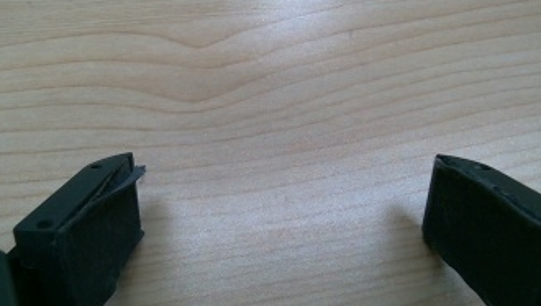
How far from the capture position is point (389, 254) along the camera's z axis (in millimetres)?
100

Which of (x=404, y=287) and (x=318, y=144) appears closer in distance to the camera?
(x=404, y=287)

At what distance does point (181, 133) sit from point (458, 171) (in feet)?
0.26

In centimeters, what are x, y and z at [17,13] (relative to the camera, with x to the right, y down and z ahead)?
(-10.3, -5.7, 13.9)

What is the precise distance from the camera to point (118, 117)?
118 millimetres

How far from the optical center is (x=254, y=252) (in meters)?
0.10

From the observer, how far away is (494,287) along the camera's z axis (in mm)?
72

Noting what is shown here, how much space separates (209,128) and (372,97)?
58 millimetres

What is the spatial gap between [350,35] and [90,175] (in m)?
0.11

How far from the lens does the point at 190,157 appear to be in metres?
0.11

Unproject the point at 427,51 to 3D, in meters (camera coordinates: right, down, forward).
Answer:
(0.058, -0.038, 0.139)

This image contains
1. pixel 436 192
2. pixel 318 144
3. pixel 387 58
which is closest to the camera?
pixel 436 192

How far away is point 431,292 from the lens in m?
0.10

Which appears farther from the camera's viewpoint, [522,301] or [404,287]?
[404,287]

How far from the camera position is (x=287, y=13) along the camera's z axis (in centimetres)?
14.6

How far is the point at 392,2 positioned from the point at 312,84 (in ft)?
0.18

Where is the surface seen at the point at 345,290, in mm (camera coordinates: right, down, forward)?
(20, 37, 95)

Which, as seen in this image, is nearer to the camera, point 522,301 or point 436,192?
point 522,301

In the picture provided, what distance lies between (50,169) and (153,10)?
76mm

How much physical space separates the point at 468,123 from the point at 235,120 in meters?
0.08

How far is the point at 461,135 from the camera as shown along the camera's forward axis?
121 mm

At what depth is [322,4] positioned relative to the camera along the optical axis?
14.9 cm

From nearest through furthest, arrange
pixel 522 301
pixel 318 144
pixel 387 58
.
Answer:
pixel 522 301 < pixel 318 144 < pixel 387 58
